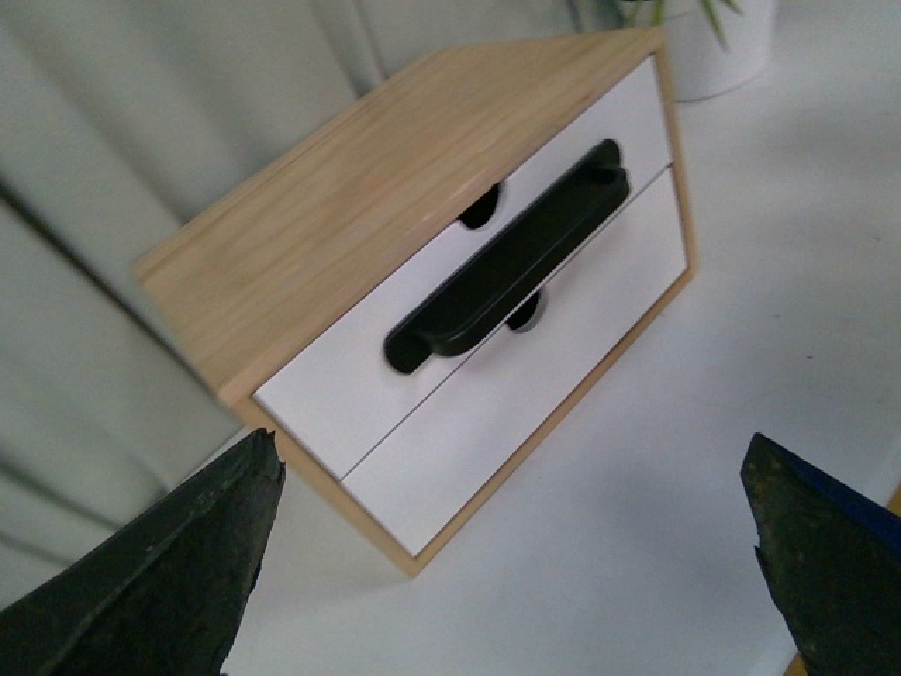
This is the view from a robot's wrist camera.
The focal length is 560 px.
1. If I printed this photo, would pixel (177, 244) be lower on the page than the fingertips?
No
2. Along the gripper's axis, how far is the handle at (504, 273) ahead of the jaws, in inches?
8.2 inches
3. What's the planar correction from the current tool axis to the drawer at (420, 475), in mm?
28 millimeters to the left, 179 millimeters down
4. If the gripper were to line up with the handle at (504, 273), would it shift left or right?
Right
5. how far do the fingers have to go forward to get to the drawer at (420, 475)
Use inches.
7.5 inches
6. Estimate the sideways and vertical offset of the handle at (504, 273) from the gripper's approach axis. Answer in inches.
0.8 inches to the right, 2.0 inches down
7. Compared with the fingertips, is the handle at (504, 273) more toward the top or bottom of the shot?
Top
